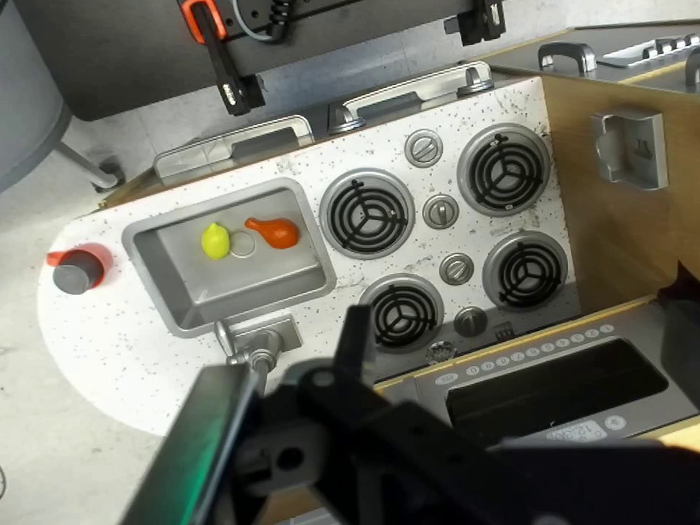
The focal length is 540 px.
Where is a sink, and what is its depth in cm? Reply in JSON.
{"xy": [249, 274], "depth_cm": 82.0}
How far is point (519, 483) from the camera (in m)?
0.075
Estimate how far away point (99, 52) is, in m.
0.527
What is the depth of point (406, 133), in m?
0.739
